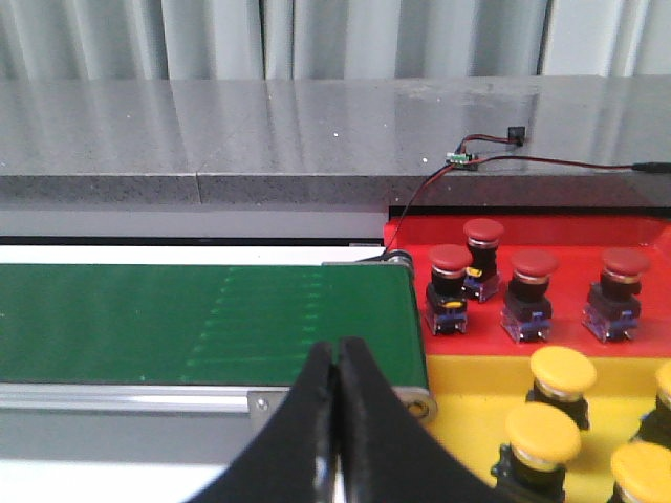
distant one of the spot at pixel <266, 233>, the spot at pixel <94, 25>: spot at pixel <94, 25>
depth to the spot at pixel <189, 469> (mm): 345
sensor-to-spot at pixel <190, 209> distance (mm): 616
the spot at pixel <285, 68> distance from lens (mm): 1137
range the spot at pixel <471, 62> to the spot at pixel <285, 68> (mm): 408
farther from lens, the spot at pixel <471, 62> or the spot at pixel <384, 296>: spot at pixel <471, 62>
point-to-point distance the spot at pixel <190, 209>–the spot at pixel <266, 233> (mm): 95
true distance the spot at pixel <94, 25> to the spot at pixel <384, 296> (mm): 1053
